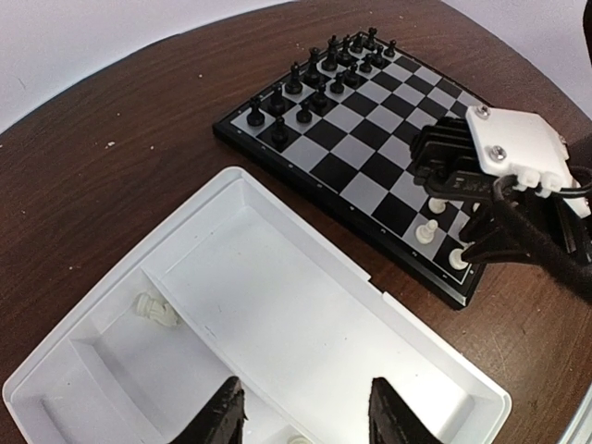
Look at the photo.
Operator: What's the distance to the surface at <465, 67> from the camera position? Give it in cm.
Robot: 40.6 centimeters.
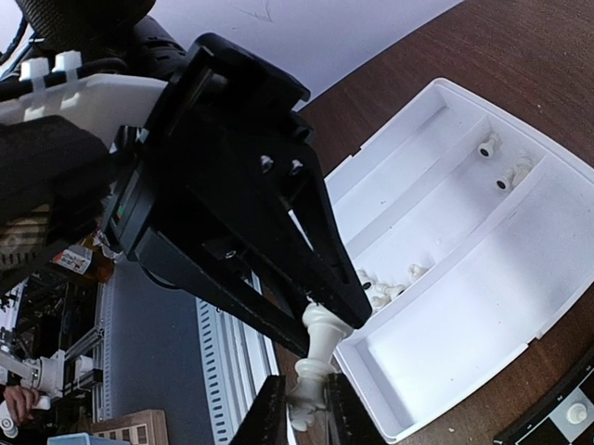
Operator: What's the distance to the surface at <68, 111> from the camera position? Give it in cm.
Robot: 6.7 centimeters.
